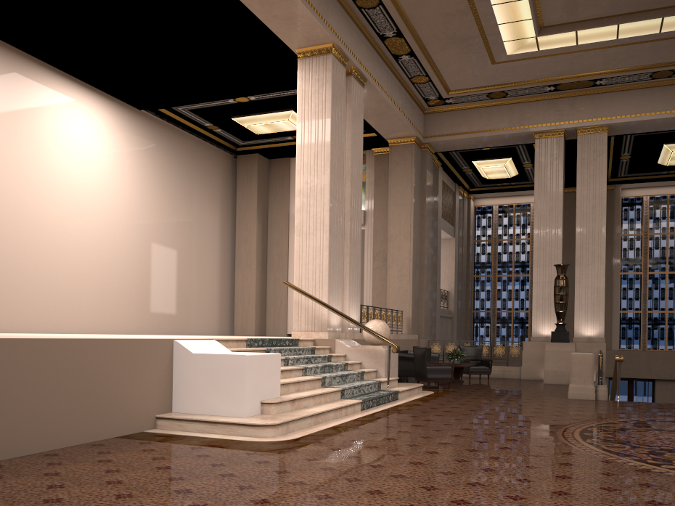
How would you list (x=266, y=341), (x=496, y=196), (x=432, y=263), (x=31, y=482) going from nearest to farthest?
(x=31, y=482) → (x=266, y=341) → (x=432, y=263) → (x=496, y=196)

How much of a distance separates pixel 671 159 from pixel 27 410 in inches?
748

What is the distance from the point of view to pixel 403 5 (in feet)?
42.1

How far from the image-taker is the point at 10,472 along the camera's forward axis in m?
4.47

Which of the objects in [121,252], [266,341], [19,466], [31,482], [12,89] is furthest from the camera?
[121,252]

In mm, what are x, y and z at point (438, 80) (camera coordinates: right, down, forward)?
(2422, -4123, 16085)

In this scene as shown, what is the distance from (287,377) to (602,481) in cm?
476

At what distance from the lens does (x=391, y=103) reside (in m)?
15.3

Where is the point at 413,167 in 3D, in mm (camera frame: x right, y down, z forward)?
(2017, -2252, 17459)

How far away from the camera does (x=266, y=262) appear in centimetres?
1952

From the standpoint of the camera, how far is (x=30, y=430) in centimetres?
516

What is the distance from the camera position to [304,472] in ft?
15.2

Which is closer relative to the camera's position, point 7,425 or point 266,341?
point 7,425

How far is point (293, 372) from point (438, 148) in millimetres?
11357

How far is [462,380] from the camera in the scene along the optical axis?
48.1 ft

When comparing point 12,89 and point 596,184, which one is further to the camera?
point 596,184

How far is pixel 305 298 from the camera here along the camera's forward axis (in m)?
11.8

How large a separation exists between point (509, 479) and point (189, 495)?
7.53ft

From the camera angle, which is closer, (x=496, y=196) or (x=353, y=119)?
(x=353, y=119)

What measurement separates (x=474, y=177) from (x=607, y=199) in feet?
15.4

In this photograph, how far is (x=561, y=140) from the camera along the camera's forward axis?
1681 cm

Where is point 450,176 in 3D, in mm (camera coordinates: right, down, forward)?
(3717, -2502, 21587)

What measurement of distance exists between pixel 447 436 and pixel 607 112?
40.8 ft
